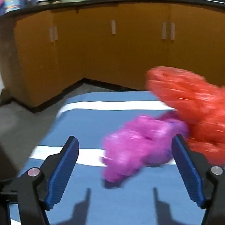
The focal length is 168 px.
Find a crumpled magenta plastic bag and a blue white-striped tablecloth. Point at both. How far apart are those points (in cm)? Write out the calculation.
Crumpled magenta plastic bag: pixel (140, 149), depth ≈ 18.6 cm
Blue white-striped tablecloth: pixel (83, 124), depth ≈ 28.5 cm
Gap in the image plane ≈ 9.3 cm
Depth gap = 28.5 - 18.6 = 9.9 cm
Distance = √(gap in the image plane² + depth gap²) = √(9.3² + 9.9²) = 13.6 cm
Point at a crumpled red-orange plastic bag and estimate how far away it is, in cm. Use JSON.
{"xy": [196, 111], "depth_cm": 18.5}
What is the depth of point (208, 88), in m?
0.19
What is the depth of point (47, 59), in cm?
112.8
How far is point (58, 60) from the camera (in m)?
1.22
